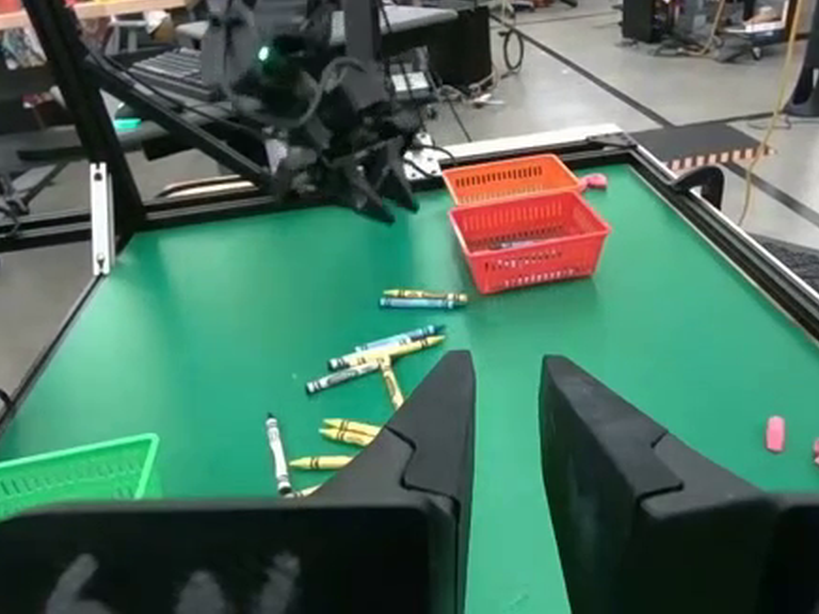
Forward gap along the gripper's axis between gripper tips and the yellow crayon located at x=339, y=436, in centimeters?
30.6 centimeters.
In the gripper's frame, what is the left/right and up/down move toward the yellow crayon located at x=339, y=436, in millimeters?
Shift 100 millimeters left and 239 millimeters down.
